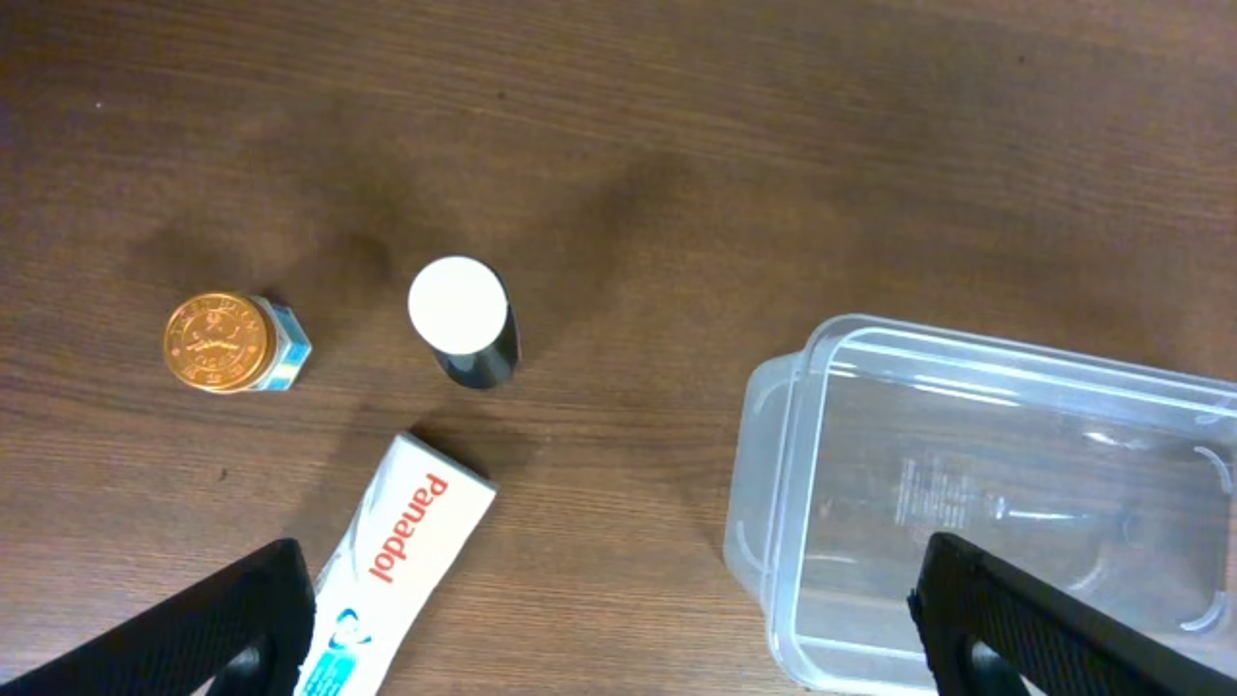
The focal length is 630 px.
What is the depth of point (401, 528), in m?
0.26
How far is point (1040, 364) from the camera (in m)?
0.24
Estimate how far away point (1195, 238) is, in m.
0.37
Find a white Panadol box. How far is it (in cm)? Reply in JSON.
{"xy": [402, 551], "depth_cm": 26.3}
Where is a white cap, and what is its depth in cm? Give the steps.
Location: (460, 319)
Opposite edges: (423, 270), (493, 339)
Span in the image = √((493 - 423)² + (339 - 270)²) = 98 px
Real span ≈ 3.1 cm
Distance from the camera = focal length · real span / span in the image = 630 · 3.1 / 98 = 19.9 cm
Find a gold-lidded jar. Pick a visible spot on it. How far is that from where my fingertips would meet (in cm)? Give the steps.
Where the fingertips would meet: at (615, 571), depth ≈ 9.5 cm
Gold-lidded jar: at (219, 343), depth ≈ 24.2 cm
Ahead = object depth - fingertip depth = 24.2 - 9.5 = 14.7 cm
Right of the fingertips ≈ -15.5 cm
Down from the fingertips ≈ -3.6 cm
Straight-line distance = √(ahead² + right² + down²) = √(14.7² + (-15.5)² + (-3.6)²) = 21.7 cm
